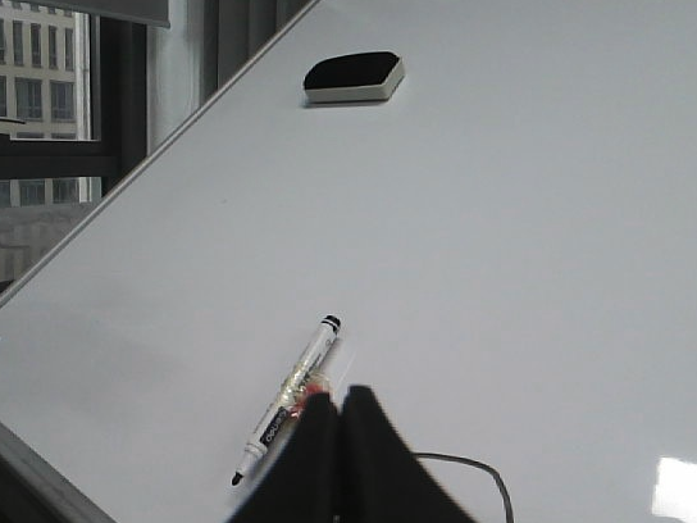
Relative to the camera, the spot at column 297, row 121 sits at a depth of 29.0 in.
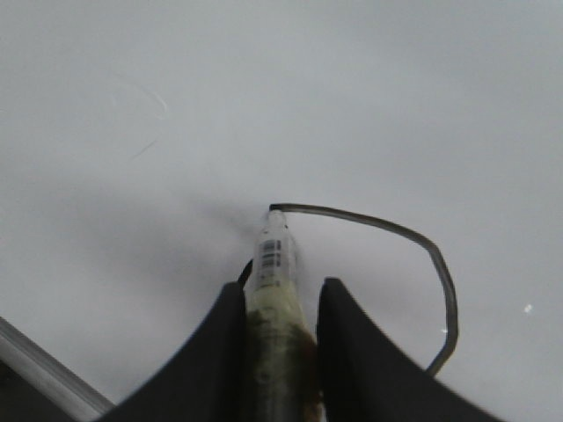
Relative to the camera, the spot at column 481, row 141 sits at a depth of 6.6 in.
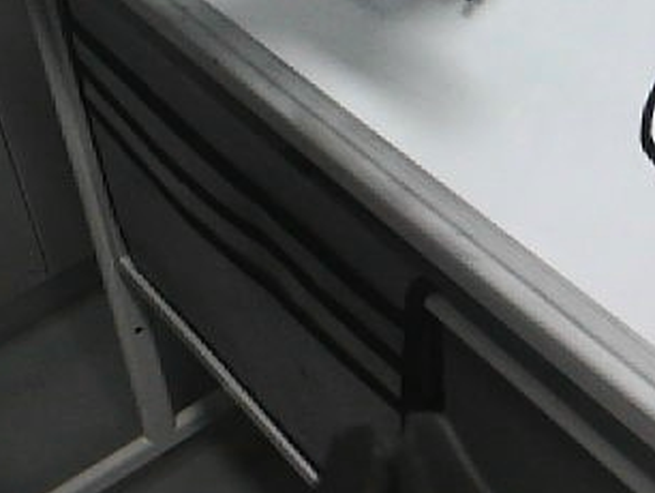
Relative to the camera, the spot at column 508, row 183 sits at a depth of 15.6 in.
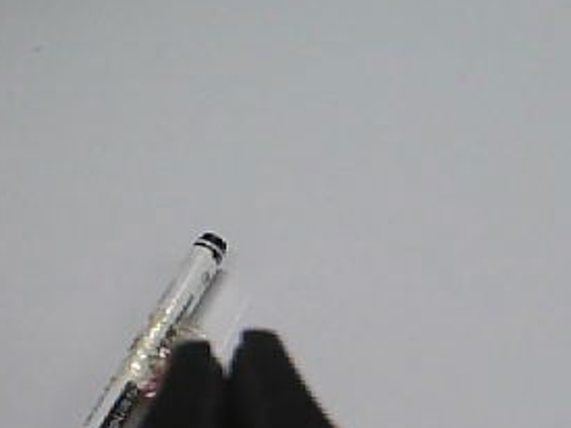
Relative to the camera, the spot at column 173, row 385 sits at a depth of 4.1 in.
